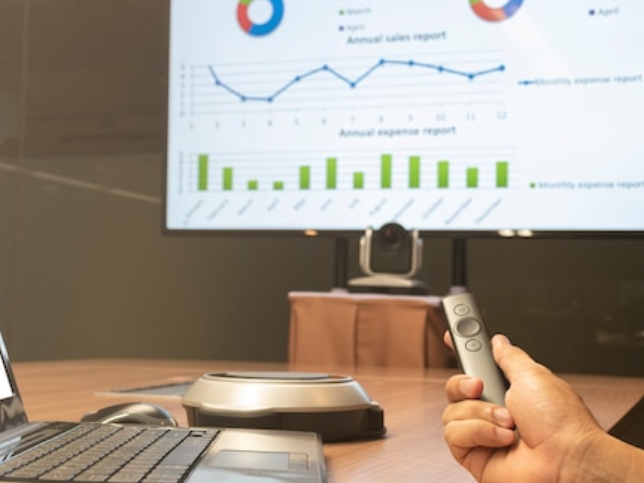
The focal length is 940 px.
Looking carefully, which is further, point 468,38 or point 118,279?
point 118,279

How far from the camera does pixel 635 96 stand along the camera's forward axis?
1.87m

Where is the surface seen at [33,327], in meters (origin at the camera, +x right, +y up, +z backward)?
(-0.80, -0.24, -2.57)

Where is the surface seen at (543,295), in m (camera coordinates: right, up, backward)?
(0.53, -0.13, -2.26)

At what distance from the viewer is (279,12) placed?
208cm

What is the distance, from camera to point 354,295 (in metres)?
1.92

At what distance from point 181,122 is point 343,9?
1.46 ft

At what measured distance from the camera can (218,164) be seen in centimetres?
208

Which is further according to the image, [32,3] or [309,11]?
[32,3]

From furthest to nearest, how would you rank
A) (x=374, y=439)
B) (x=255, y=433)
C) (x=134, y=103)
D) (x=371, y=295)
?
(x=134, y=103) > (x=371, y=295) > (x=374, y=439) > (x=255, y=433)

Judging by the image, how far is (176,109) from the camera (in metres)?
2.12

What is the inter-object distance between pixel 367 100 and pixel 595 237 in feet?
1.80

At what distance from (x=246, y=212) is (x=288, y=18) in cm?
44

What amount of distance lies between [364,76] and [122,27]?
862 millimetres

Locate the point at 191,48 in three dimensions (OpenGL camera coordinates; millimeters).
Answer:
(-298, 442, -2129)

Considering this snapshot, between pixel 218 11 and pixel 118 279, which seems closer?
pixel 218 11

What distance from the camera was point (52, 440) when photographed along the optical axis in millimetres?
620

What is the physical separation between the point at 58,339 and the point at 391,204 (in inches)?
44.3

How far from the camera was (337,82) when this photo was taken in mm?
2037

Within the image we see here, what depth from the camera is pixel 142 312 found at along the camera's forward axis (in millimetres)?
2544

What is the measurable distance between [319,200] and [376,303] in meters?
0.28

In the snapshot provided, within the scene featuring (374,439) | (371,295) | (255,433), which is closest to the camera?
(255,433)

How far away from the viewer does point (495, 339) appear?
0.75m
